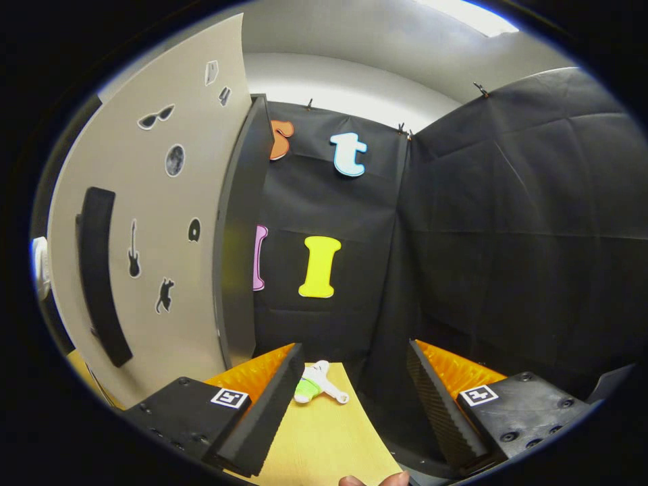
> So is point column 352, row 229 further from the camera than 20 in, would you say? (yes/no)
yes
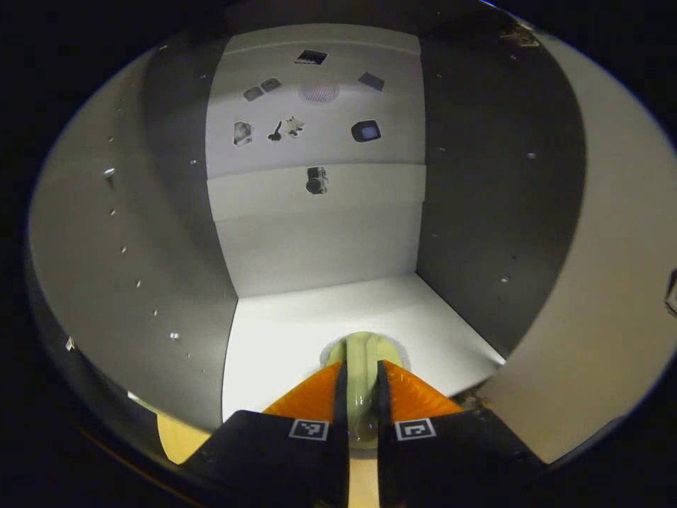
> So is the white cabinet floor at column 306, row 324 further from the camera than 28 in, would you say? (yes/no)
no
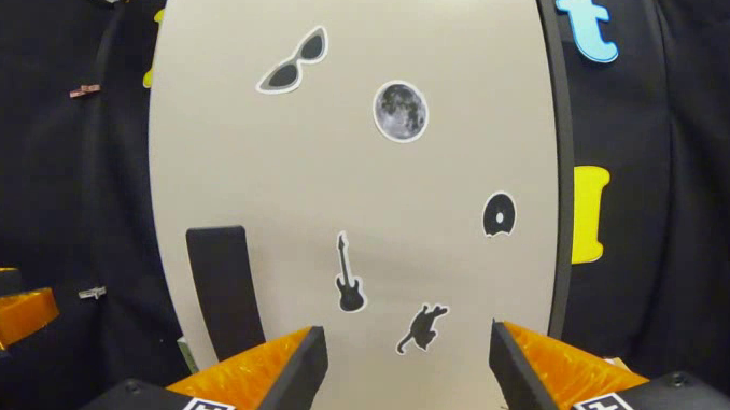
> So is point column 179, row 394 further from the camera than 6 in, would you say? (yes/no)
no
